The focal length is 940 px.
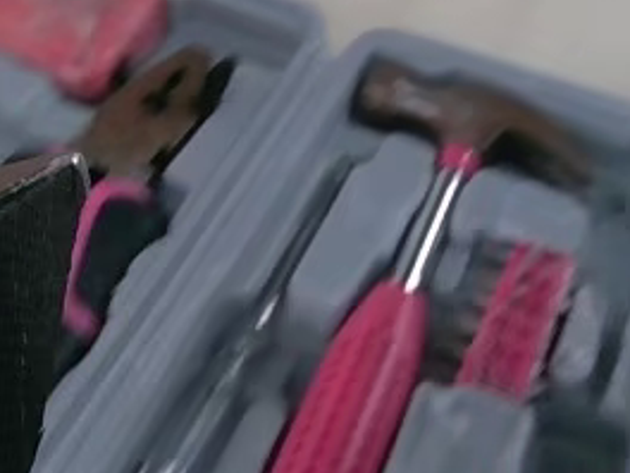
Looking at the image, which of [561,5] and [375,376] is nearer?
[375,376]

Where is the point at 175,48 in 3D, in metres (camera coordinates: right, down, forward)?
(-0.045, -0.061, 0.303)

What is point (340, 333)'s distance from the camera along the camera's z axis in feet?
0.785

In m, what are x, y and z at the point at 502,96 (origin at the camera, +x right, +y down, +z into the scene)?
(0.058, -0.043, 0.283)

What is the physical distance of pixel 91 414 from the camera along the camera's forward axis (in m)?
0.217

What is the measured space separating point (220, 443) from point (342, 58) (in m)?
0.126

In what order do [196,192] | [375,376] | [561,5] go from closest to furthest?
[375,376], [196,192], [561,5]

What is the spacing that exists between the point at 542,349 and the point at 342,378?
0.051 metres

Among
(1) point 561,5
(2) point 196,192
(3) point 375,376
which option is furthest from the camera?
(1) point 561,5

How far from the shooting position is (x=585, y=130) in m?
0.284

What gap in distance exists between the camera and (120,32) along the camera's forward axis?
0.952ft

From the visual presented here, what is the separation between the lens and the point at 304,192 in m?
0.266

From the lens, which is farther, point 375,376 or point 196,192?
point 196,192

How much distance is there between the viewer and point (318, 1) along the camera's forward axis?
13.27 inches

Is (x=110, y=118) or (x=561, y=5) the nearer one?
(x=110, y=118)

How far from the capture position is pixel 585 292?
0.246 meters

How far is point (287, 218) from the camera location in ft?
0.850

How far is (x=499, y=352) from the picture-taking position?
0.234 meters

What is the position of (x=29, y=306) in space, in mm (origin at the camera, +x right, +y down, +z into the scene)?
(-25, 6, 86)

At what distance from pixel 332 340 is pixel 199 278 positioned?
0.037 meters

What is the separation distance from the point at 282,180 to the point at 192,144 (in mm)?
31

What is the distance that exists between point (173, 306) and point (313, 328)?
3.6 centimetres

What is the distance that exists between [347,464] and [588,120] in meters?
0.134
